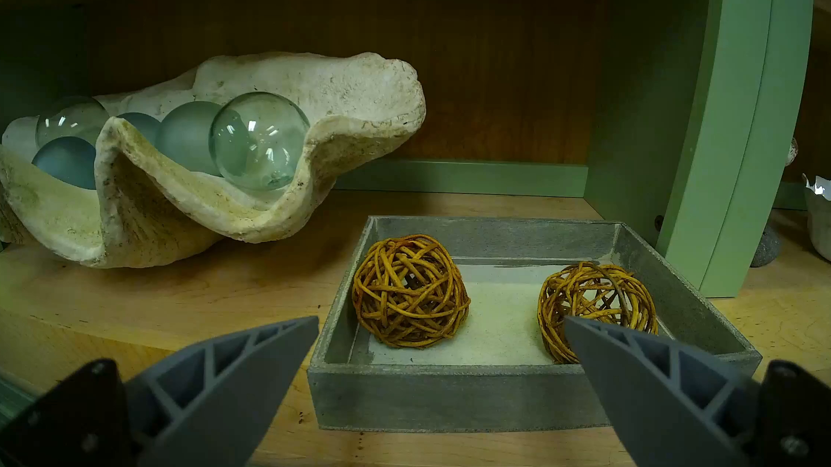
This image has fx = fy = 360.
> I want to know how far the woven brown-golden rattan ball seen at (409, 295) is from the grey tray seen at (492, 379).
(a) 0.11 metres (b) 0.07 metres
b
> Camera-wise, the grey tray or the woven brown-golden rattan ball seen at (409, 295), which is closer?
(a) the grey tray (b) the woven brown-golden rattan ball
a
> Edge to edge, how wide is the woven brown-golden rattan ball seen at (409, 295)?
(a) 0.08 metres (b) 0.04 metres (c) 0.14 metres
a
